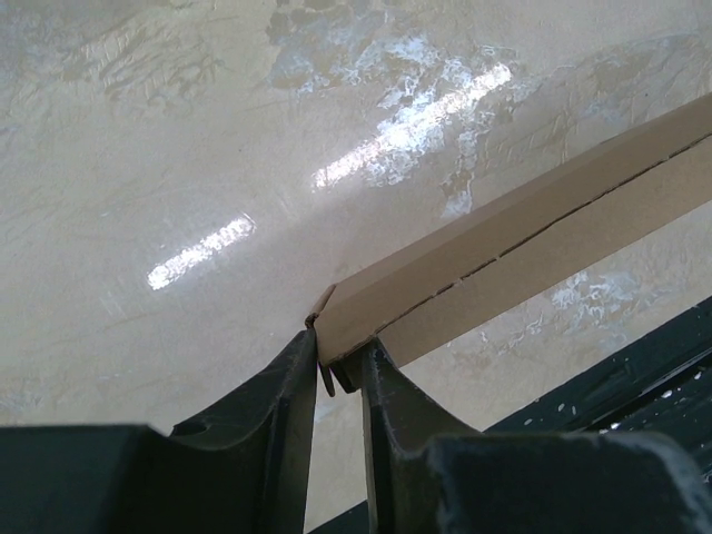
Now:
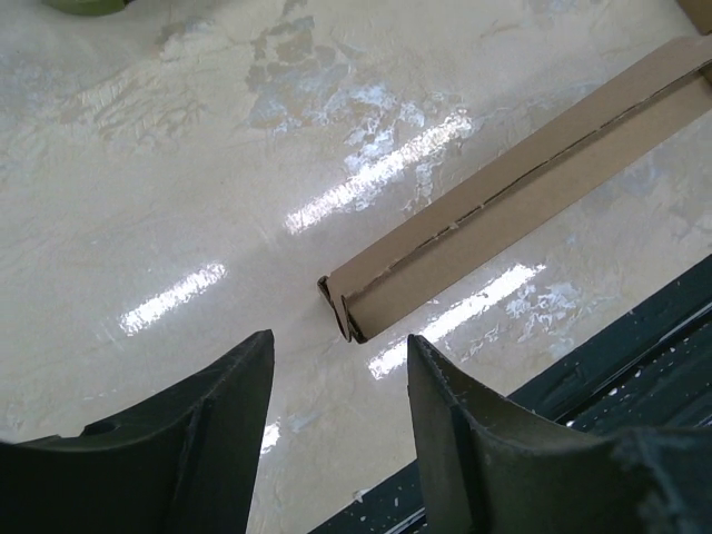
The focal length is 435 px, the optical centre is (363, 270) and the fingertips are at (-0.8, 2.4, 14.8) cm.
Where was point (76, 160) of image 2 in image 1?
[82, 123]
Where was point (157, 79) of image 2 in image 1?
[167, 29]
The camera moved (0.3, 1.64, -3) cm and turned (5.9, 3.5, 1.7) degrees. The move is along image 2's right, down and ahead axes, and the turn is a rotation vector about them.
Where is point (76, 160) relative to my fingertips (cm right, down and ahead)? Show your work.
In image 1: (82, 123)
Lens distortion: small
With the camera's turn undone = (82, 123) rotated by (-5.9, -3.5, -1.7) degrees = (48, 175)
Shift in x = 48 − 76 = -28 px
Pixels from centre = 48 − 363 = -315 px
Depth = (focal length × move right − pixels from centre × move ahead) / shift = (435 × 0.3 − (-315) × (-3)) / (-28) = (130.5 − 945) / (-28) = -814.5 / (-28) = 29.1 cm
Right of the camera ≈ -19.5 cm
Down from the camera ≈ -7.5 cm
Offset = (right, down, depth) − fingertips = (-19.5, -7.5, 29.1) − (-0.8, 2.4, 14.8) = (-18.7, -9.9, 14.3) cm
Is that point where the fingertips would close? no
